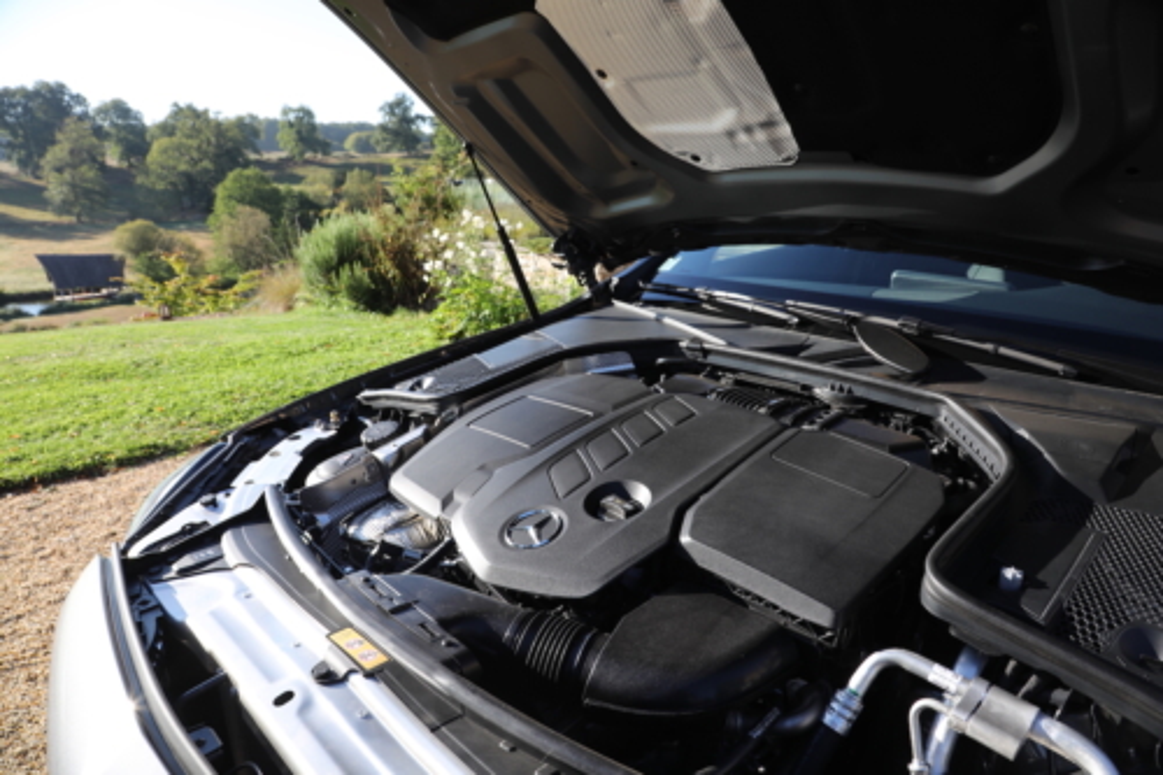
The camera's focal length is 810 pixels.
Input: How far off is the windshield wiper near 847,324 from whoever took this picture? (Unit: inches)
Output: 46.6 inches or so.
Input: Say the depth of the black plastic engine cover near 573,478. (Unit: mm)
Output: Estimated at 948 millimetres.
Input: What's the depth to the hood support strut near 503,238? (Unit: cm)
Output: About 149.4 centimetres.
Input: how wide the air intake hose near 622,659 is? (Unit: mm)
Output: About 101 millimetres across.
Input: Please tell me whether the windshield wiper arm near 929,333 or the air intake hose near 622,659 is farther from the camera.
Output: I'd go with the windshield wiper arm.
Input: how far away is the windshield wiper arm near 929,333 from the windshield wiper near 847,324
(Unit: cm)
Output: Looks like 11.2 centimetres.
